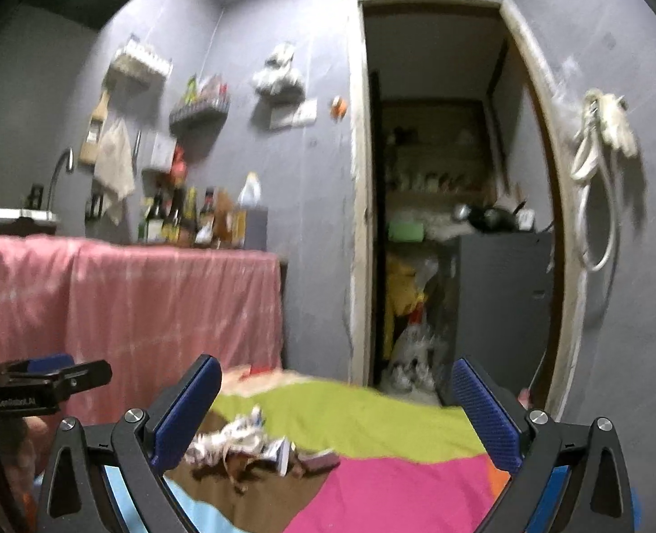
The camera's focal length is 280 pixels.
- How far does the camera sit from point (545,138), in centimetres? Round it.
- approximately 68 centimetres
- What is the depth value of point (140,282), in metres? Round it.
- approximately 0.34 metres
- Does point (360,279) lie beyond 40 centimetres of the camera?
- yes
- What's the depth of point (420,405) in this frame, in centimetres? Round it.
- approximately 35 centimetres
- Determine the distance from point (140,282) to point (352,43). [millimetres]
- approximately 1033 millimetres
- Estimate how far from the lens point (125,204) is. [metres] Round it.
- approximately 0.75 metres
